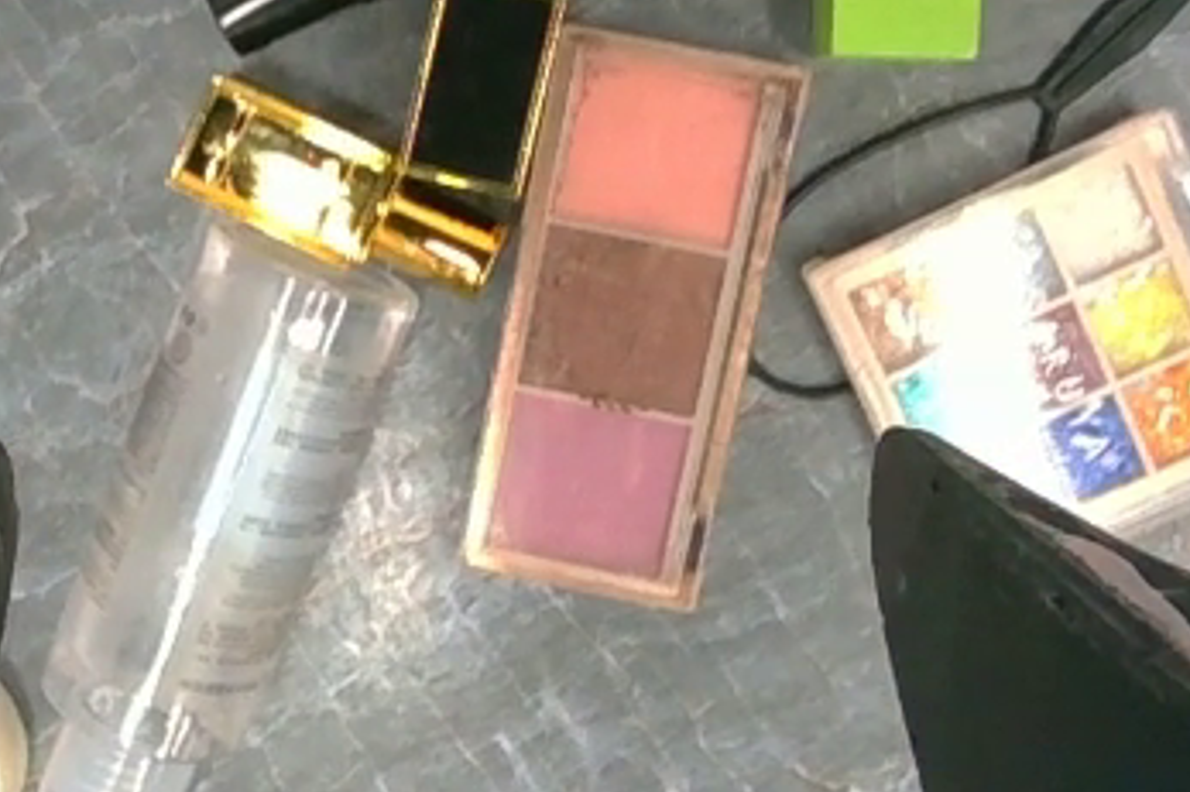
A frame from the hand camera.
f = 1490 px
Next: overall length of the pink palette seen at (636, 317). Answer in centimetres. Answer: 10.6 cm
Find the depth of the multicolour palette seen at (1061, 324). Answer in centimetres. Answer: 27.5 cm
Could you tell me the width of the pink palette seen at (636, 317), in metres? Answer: 0.046 m
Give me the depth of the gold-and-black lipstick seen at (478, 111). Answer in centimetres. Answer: 26.2 cm
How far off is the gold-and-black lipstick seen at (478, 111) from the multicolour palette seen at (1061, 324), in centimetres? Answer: 11.6 cm
